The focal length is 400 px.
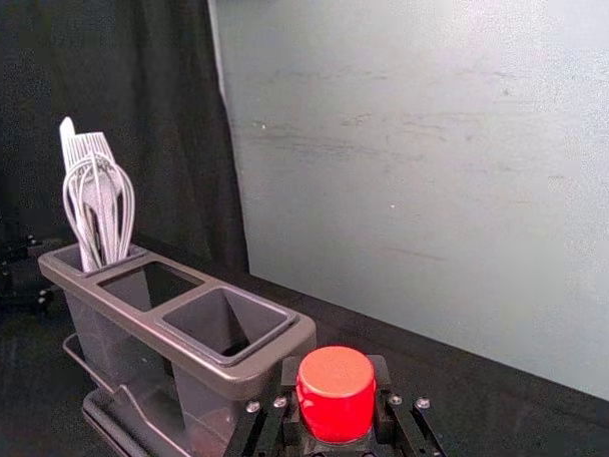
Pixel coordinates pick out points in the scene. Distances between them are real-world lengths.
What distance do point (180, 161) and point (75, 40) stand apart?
0.311 m

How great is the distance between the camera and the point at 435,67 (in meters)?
0.634

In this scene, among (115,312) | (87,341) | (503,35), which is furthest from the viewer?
(503,35)

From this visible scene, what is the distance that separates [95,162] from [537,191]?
0.604 m

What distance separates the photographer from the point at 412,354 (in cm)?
42.7

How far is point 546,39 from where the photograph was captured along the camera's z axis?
535mm

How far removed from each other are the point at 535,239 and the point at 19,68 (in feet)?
3.071

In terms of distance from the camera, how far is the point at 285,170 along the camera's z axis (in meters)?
0.896

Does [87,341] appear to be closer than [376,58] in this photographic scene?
Yes

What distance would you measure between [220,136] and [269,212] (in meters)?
0.214

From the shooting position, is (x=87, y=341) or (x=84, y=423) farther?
(x=84, y=423)

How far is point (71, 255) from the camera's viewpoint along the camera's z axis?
0.322 meters

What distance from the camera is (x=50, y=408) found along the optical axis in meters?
0.376

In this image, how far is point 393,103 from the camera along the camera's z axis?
695 millimetres

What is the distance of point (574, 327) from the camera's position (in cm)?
63.5

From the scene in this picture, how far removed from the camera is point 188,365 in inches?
7.62

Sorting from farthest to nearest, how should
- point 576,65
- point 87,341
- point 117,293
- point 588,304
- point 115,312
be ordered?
point 588,304 > point 576,65 > point 87,341 > point 117,293 > point 115,312

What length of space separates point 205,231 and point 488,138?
683 millimetres

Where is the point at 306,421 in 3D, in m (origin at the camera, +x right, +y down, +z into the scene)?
(0.001, 0.065, 0.132)

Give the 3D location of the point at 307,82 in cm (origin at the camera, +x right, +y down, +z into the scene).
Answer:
(0.5, -29.2, 78.7)

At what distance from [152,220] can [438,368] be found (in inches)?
29.54

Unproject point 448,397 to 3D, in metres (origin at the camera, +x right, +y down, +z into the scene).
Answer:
(0.135, 0.158, 0.368)

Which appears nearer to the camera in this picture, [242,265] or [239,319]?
[239,319]
